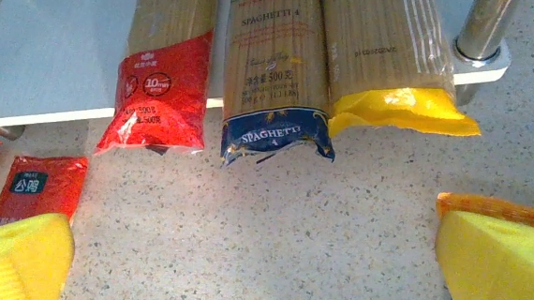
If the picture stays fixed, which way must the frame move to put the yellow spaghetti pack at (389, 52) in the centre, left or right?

Right

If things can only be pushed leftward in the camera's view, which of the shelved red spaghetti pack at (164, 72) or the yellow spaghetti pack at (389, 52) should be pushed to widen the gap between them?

The shelved red spaghetti pack

